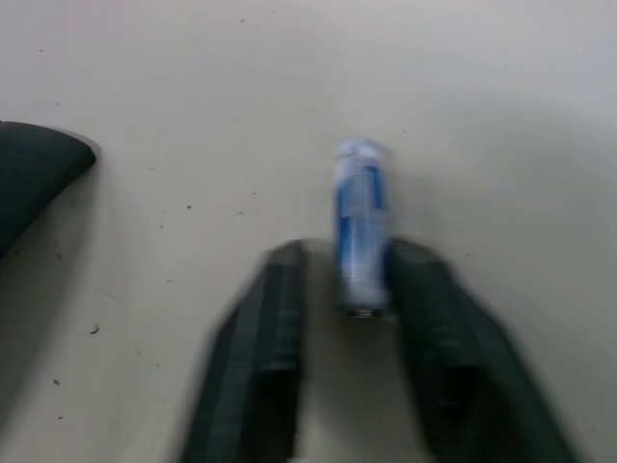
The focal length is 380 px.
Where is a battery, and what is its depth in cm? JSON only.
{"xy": [362, 207], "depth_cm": 9.9}
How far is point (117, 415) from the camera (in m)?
0.084
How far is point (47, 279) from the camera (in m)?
0.100
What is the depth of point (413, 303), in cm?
7.4
